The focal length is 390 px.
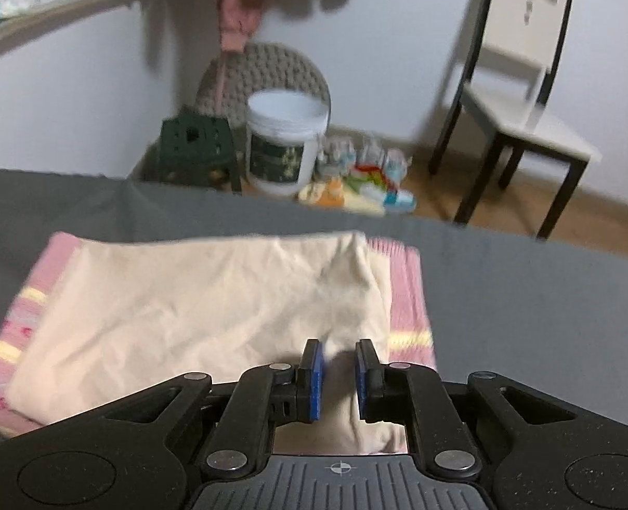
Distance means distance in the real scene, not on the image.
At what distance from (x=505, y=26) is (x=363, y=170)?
2.399ft

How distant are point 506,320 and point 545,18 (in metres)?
1.343

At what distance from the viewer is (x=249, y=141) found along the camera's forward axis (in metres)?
1.069

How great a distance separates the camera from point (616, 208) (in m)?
1.551

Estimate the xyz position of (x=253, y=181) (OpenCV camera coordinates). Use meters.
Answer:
(-0.179, -0.217, 1.132)

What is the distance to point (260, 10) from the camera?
0.926m

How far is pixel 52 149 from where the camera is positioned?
61.9 cm

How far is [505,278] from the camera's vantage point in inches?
12.09

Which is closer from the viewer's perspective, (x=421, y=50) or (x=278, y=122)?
(x=278, y=122)

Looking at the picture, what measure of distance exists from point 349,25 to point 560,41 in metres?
0.784

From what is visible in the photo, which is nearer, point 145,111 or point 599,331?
point 599,331

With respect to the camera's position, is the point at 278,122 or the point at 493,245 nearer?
the point at 493,245

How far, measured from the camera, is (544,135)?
0.941 meters

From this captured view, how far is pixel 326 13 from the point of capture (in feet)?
3.759

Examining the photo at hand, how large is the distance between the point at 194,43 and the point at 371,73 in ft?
2.109

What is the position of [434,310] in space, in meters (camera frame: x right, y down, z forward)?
(0.086, 0.040, 0.269)

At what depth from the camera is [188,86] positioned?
4.174ft

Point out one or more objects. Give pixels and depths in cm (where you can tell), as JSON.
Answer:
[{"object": "grey cover", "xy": [574, 310], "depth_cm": 29.1}, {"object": "white bucket", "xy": [286, 144], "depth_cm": 104.0}, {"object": "floor", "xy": [437, 193], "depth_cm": 134.0}, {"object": "cream cloth", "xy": [196, 310]}, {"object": "pink knitted sweater", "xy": [405, 295]}, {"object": "green stool", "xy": [196, 149], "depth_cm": 93.8}]
